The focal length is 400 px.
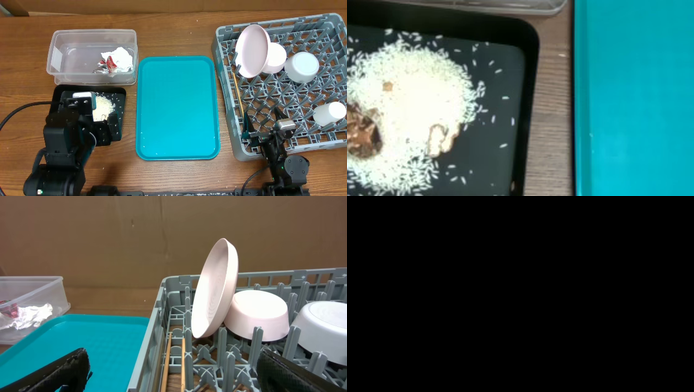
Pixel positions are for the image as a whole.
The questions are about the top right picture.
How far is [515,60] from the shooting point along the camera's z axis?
1.289 feet

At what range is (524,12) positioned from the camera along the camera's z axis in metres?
0.406

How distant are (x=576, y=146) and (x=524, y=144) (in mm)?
49

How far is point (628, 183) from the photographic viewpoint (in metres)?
0.364

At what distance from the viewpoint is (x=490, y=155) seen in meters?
0.365

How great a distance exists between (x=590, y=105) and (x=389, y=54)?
20.0 centimetres

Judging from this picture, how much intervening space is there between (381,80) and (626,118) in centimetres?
23.4

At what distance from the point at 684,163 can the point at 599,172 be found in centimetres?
8.1

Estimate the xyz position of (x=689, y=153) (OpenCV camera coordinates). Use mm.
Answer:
(158, 51, 374)

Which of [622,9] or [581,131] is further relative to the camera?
[622,9]

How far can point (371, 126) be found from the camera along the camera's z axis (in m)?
0.349

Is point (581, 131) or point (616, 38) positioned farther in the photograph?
point (616, 38)

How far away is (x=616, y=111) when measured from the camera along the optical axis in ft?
1.256

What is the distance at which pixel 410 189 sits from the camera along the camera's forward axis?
0.354 m

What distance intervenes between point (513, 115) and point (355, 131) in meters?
0.139

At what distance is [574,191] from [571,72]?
114 millimetres

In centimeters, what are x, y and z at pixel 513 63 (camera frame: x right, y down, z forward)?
(-0.6, -3.4, 39.2)

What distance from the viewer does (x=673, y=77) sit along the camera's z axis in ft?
1.297

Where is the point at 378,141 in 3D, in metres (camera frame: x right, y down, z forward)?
(-0.123, 0.037, 0.355)

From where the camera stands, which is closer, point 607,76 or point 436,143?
point 436,143

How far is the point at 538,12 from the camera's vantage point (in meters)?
0.405
